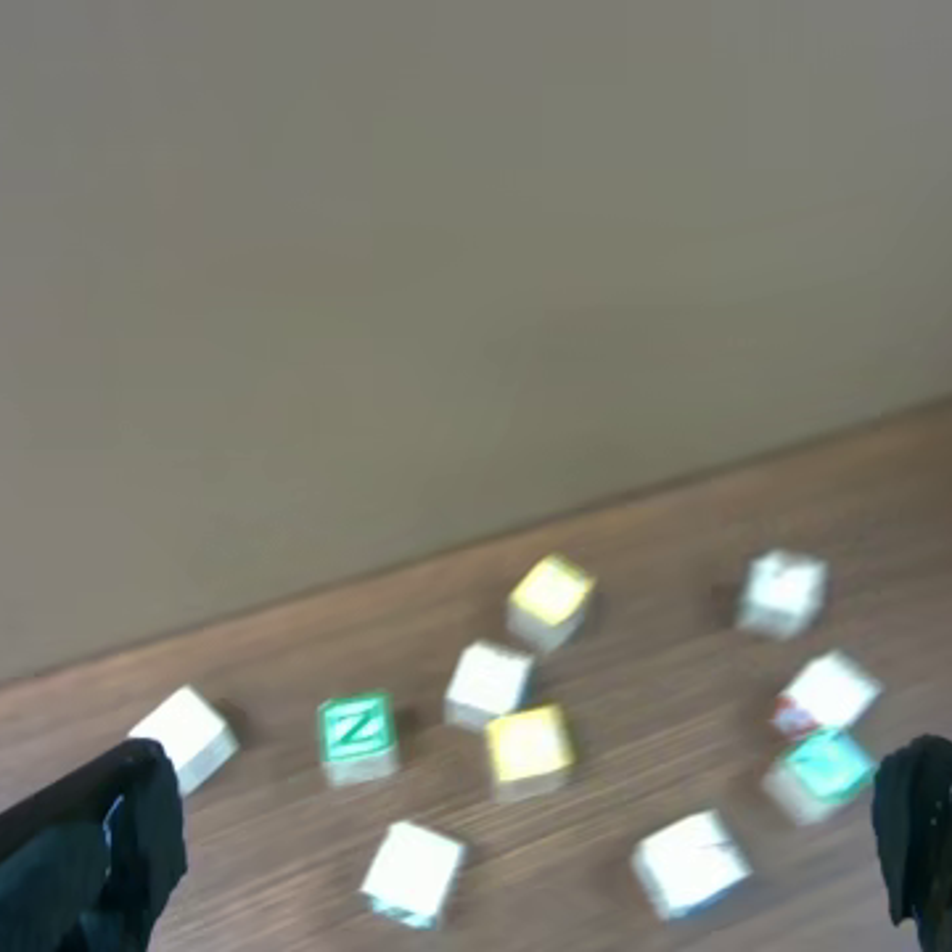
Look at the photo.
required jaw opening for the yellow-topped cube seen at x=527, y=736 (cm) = 3.6
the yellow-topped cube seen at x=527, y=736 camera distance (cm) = 39.6
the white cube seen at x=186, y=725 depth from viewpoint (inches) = 15.3
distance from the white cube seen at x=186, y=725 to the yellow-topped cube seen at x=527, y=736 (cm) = 15.5
